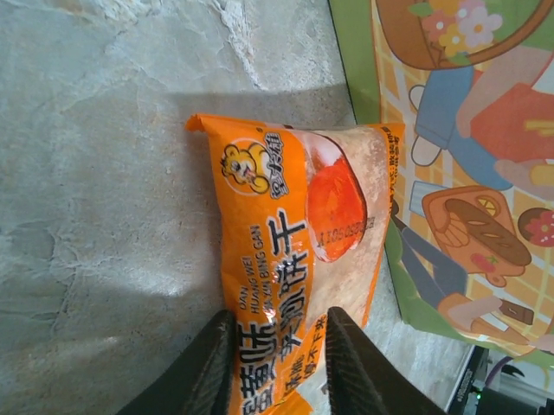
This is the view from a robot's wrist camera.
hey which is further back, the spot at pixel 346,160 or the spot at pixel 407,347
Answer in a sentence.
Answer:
That would be the spot at pixel 407,347.
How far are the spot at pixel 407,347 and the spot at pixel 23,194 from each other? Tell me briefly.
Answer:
About 22.9 cm, straight-line.
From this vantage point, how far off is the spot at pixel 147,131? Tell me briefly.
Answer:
About 7.4 cm from the camera.
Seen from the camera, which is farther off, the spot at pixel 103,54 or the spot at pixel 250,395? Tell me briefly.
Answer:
the spot at pixel 250,395
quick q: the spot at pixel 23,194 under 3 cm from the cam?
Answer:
No
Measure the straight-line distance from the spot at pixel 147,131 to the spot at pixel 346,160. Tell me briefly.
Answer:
5.0 cm
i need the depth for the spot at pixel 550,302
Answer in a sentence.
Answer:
The spot at pixel 550,302 sits about 12.1 cm away.
